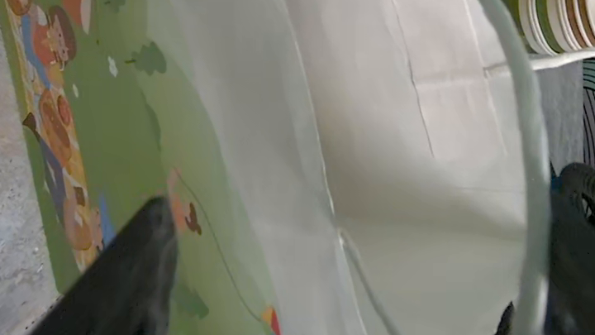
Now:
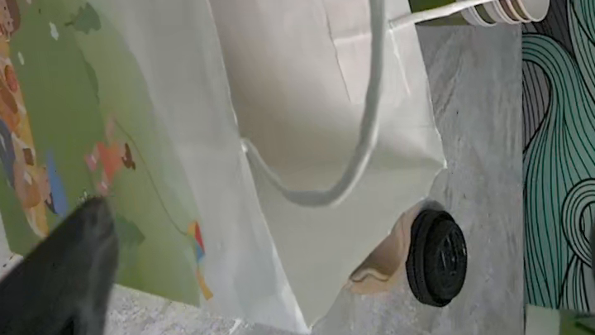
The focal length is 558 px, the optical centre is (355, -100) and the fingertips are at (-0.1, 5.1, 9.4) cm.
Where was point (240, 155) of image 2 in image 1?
[335, 247]
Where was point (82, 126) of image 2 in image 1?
[140, 174]
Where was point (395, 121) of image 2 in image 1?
[485, 182]
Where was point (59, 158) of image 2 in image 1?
[114, 203]
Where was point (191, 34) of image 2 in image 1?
[277, 95]
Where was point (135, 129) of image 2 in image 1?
[202, 189]
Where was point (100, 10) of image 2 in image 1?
[166, 51]
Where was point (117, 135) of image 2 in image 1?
[181, 191]
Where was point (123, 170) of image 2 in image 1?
[186, 232]
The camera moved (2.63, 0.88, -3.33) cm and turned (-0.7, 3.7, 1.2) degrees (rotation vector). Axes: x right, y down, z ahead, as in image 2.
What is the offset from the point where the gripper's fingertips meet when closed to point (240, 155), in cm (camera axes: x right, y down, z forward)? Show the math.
Match in image 1: (335, 247)
Lens distortion: small
Corrected for the turn = (335, 247) rotated by (0.7, -3.7, -1.2) degrees = (306, 240)
Shift in y = 240 - 155 = 85 px
Pixels from centre = 240 - (-100) = 340 px
Depth = (focal length * move down - pixels from centre * move ahead) / shift = (558 * 0.88 - 340 * (-3.33)) / 85 = (491.04 - (-1132.2)) / 85 = 1623.24 / 85 = 19.1 cm
Right of the camera ~ -3.9 cm
Down from the camera ~ 8.2 cm
From the fingertips = (right, down, depth) - fingertips = (-3.9, 8.2, 19.1) - (-0.1, 5.1, 9.4) = (-3.8, 3.1, 9.7) cm
Between the fingers? no
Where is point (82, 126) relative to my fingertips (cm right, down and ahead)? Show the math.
Match in image 1: (140, 174)
Lens distortion: small
Corrected for the turn = (140, 174) rotated by (0.7, -3.7, -1.2) degrees = (105, 178)
Shift in y = 178 - 126 = 52 px
Pixels from centre = 178 - (-100) = 278 px
Depth = (focal length * move down - pixels from centre * move ahead) / shift = (558 * 0.88 - 278 * (-3.33)) / 52 = (491.04 - (-925.74)) / 52 = 1416.78 / 52 = 27.2 cm
Right of the camera ~ -13.4 cm
Down from the camera ~ 10.4 cm
From the fingertips = (right, down, depth) - fingertips = (-13.4, 10.4, 27.2) - (-0.1, 5.1, 9.4) = (-13.3, 5.3, 17.8) cm
Between the fingers? no
